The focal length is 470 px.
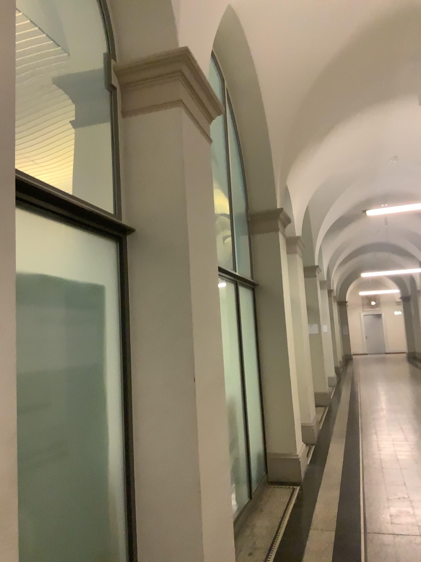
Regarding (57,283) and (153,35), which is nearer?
(57,283)

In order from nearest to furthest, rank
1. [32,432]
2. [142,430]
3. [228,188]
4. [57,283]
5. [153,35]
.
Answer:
1. [32,432]
2. [57,283]
3. [142,430]
4. [153,35]
5. [228,188]

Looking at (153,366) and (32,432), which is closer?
(32,432)

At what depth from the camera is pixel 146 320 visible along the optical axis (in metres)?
2.32

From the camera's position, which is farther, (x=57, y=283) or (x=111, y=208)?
(x=111, y=208)

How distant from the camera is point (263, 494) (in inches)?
185

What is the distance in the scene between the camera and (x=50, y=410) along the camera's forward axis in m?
1.73

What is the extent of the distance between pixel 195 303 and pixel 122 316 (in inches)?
14.7

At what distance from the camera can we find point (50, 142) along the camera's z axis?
1.89 meters

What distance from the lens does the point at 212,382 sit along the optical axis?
2.53 m

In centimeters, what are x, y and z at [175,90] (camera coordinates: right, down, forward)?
(-18, -97, 245)

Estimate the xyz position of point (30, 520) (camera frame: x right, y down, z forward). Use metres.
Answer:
(-0.60, 0.82, 1.57)

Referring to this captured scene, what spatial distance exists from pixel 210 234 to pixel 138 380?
83 centimetres

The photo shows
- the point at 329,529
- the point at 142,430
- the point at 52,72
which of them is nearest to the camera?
the point at 52,72

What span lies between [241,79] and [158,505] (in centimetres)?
419

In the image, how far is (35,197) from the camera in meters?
1.67

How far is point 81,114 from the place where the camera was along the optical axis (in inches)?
83.7

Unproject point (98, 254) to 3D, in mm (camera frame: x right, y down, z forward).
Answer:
(-519, -95, 2195)

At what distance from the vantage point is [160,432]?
2.25m

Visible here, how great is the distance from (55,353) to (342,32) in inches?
180

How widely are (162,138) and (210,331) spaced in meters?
1.04

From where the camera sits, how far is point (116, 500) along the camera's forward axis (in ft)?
7.08

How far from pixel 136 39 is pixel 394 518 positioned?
406 centimetres
